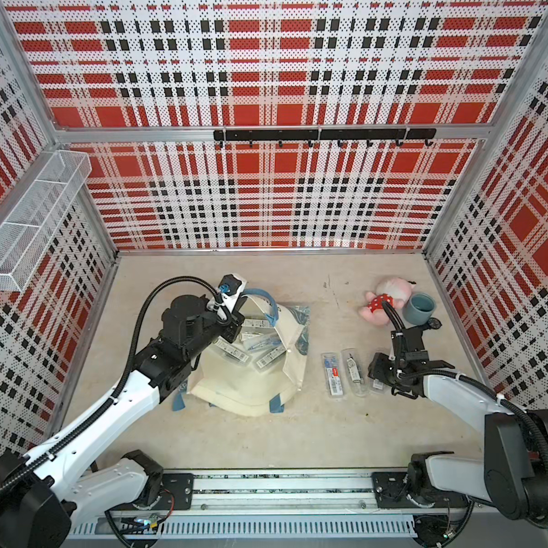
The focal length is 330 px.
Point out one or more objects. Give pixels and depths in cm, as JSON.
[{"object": "teal ceramic cup", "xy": [421, 306], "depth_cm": 103.3}, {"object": "white wire mesh basket", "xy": [60, 183], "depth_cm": 79.2}]
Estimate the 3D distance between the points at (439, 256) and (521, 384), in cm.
51.0
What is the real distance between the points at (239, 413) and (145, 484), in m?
0.264
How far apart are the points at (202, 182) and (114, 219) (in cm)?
35.0
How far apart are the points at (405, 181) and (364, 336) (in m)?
0.507
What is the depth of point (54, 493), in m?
0.400
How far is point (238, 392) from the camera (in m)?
0.850
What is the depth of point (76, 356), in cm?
102.6
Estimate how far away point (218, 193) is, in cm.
110.1
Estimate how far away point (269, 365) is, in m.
0.917
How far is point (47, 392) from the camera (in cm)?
90.6
